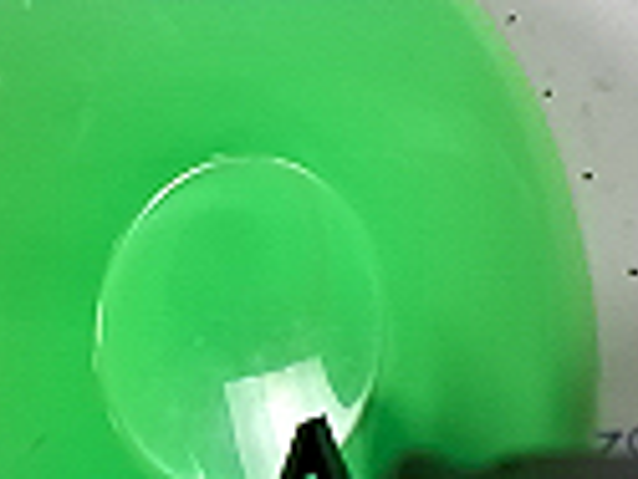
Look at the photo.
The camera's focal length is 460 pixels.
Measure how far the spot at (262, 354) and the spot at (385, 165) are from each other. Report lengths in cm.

8.0 cm

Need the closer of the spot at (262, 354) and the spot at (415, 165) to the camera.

the spot at (415, 165)

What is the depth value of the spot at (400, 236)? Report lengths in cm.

12.3 cm

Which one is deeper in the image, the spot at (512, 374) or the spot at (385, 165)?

the spot at (385, 165)

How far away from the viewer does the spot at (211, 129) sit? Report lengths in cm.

17.5 cm

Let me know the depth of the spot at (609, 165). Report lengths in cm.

11.4 cm

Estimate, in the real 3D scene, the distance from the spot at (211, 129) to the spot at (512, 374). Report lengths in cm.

13.5 cm

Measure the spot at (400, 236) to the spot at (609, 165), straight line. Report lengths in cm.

5.1 cm

